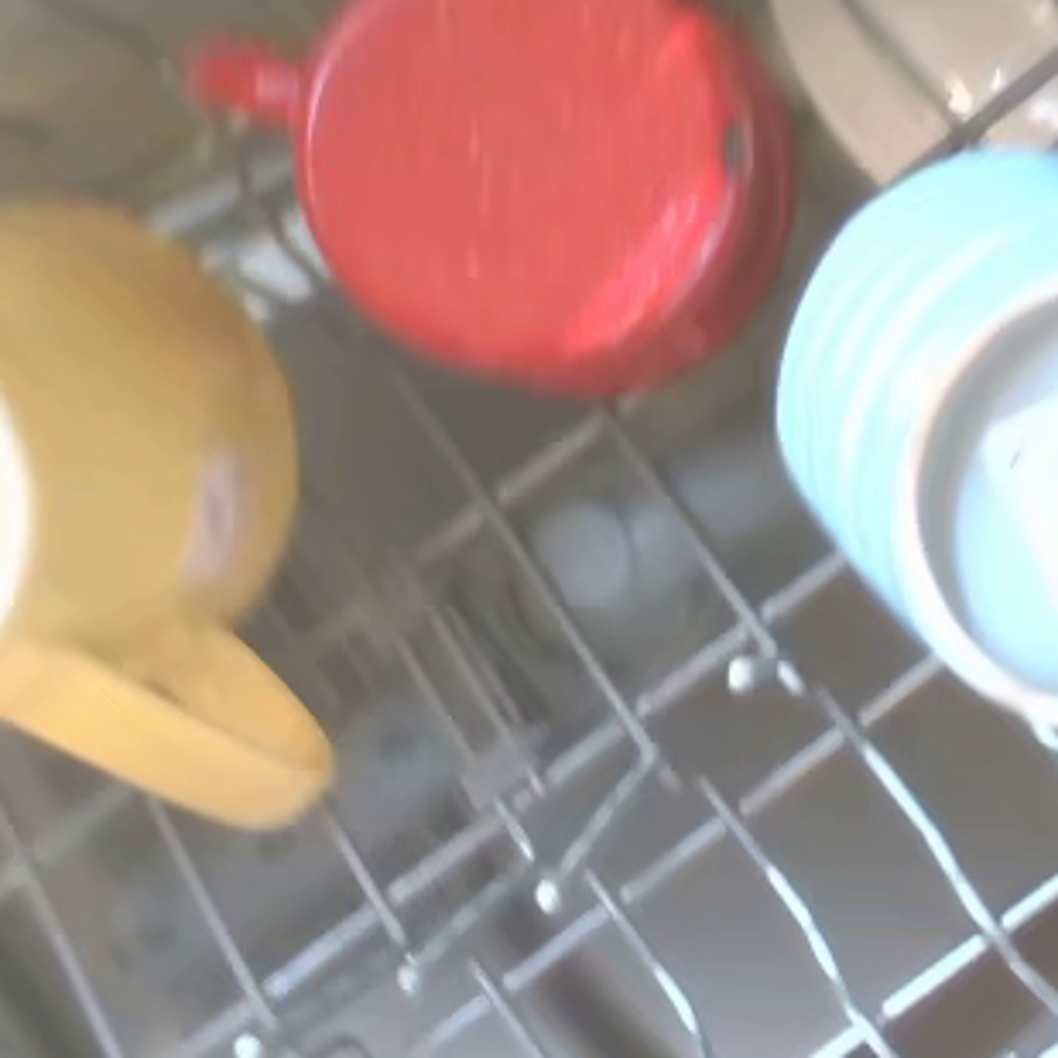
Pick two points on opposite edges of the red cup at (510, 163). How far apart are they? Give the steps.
Real size ≈ 7.9 cm
Edges: (339, 286), (715, 18)
Size in pixels = sqrt((715 - 339)^2 + (286 - 18)^2) = 462 px
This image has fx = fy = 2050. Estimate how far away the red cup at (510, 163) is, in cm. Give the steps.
Distance = focal length * real size / size in pixels = 2050 * 7.9 / 462 = 35.1 cm
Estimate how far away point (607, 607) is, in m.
0.427
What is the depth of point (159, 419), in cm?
37.5
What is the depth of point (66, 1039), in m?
0.442
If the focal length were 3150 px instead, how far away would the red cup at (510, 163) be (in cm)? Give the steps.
Distance = focal length * real size / size in pixels = 3150 * 7.9 / 462 = 53.9 cm
